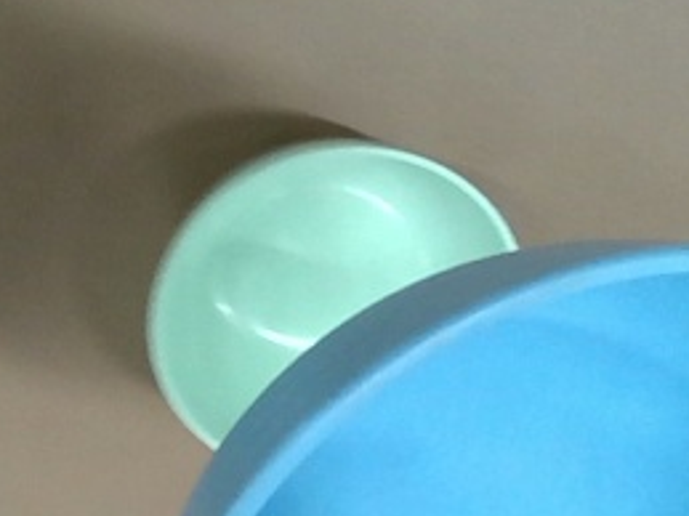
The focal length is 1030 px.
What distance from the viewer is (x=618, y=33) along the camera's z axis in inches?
15.92

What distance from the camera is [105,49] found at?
0.365 m

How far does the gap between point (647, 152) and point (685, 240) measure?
4.6 cm

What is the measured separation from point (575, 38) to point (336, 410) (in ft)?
1.019

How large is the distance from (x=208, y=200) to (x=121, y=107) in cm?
5.3

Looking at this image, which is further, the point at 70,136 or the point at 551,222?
the point at 551,222

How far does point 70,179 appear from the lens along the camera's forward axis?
383 mm

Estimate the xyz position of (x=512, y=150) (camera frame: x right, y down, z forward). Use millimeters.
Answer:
(64, -42, 415)

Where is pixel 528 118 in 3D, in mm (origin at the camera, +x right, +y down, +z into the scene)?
(70, -54, 411)

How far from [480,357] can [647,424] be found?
3.2 cm

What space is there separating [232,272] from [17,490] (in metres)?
0.148

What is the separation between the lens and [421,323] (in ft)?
0.423

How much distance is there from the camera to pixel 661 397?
0.573ft

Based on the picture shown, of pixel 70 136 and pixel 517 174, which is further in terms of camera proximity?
pixel 517 174

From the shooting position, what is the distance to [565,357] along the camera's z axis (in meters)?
0.171

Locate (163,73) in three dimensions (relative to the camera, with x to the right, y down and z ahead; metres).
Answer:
(-0.067, -0.068, 0.374)

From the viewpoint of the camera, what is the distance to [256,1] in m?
0.370

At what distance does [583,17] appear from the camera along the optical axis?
1.308ft

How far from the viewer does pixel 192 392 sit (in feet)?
1.218

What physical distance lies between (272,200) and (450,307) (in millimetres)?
259
